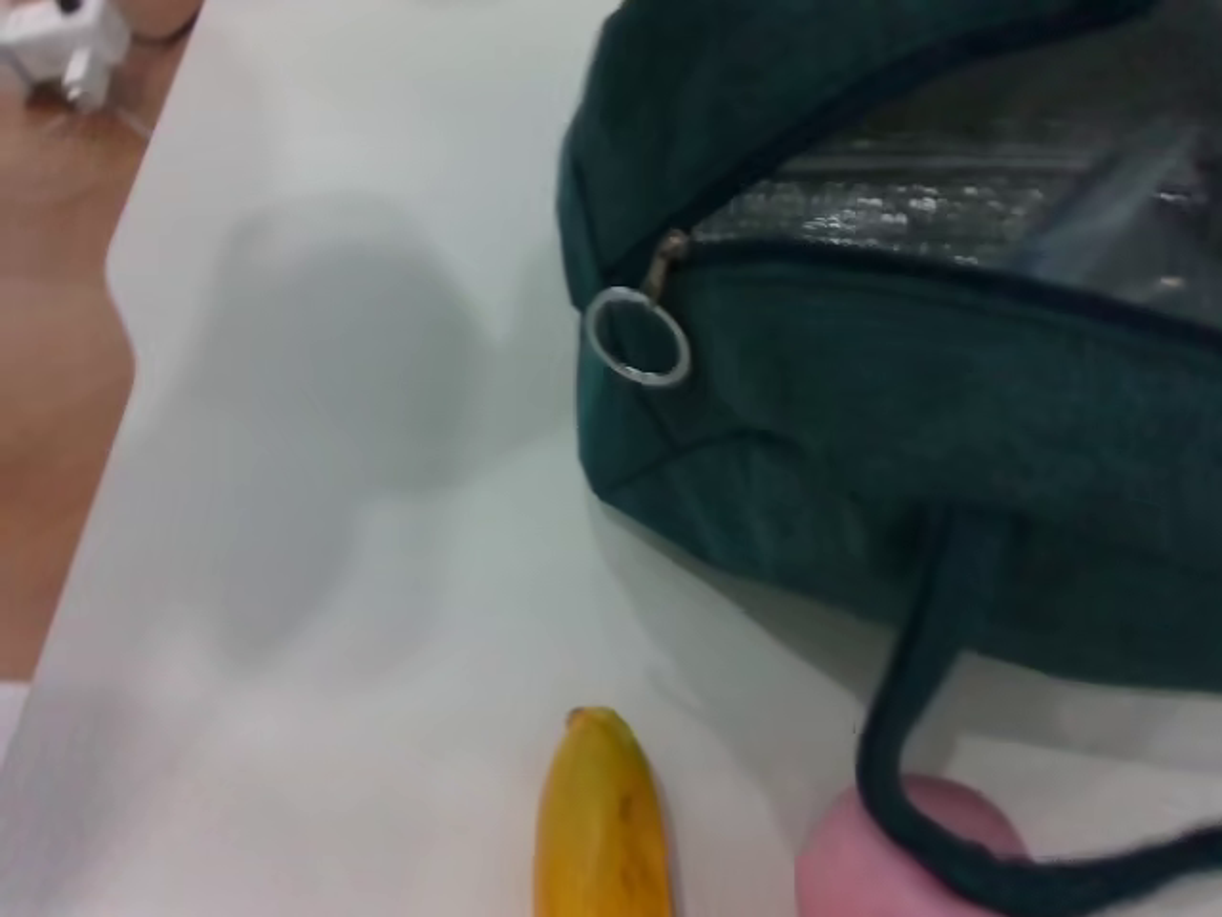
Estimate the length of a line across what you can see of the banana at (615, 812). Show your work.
Physical size ≈ 3.3 cm
Edge pixels: (539, 812), (659, 812)
Apparent size = 659 − 539 = 120 px
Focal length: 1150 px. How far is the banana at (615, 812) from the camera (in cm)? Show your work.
Depth = focal length × physical size / apparent size = 1150 × 3.3 / 120 = 31.6 cm
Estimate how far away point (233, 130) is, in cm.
48.5
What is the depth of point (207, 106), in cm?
49.1
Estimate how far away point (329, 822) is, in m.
0.334
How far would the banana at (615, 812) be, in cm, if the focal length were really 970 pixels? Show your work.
Depth = focal length × physical size / apparent size = 970 × 3.3 / 120 = 26.7 cm
